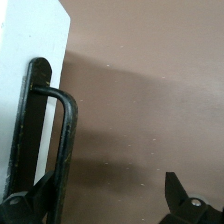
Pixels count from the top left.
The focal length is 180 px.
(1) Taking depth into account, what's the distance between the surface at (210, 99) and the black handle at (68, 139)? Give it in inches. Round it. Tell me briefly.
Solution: Around 9 in.
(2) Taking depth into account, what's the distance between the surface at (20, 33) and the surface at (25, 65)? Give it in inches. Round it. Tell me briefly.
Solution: Around 1 in.
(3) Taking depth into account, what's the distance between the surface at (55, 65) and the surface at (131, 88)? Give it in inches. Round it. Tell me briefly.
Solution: Around 5 in.
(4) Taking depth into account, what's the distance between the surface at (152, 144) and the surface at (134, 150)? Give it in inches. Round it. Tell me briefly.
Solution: Around 1 in.
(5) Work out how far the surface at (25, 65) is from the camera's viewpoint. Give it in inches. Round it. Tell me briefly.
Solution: Maybe 6 in.
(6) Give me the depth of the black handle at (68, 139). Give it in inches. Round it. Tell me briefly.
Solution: 5 in, roughly.
